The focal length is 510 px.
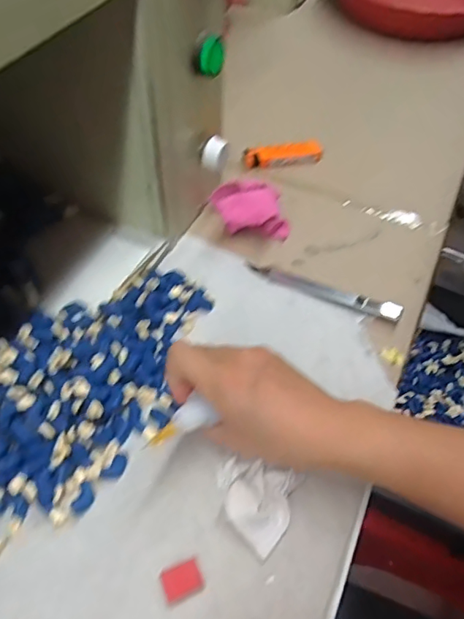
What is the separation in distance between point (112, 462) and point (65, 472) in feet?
0.096

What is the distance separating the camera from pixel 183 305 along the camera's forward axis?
0.413 meters

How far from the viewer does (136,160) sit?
39.5 cm

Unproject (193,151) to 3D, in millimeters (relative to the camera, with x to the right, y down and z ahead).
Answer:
(-32, -131, 437)

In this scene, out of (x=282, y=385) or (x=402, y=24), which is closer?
(x=282, y=385)

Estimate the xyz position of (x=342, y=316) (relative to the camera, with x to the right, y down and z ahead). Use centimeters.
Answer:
(9.0, 0.5, 41.7)

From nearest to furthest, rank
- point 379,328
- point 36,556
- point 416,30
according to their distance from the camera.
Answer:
point 36,556, point 379,328, point 416,30

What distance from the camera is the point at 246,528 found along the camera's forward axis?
305 mm

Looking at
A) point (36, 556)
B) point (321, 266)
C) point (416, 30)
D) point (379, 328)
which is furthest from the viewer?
point (416, 30)

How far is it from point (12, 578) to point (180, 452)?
0.397ft

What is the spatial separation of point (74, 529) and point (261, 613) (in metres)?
0.122

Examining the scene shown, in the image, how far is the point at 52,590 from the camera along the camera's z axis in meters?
0.292

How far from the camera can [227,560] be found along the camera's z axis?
30.5cm

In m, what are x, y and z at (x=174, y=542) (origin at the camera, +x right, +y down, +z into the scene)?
(-0.035, 0.142, 0.308)

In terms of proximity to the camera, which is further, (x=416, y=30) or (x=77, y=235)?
(x=416, y=30)

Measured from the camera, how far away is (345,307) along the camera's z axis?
16.57 inches

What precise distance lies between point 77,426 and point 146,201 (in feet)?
0.613

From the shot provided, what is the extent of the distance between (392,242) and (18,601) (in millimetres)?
407

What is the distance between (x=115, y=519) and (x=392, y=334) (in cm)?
24.9

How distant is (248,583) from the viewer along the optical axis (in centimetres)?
29.8

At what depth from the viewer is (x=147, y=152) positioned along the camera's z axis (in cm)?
38.6

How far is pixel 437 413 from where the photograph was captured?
0.614 metres

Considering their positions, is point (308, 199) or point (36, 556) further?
point (308, 199)
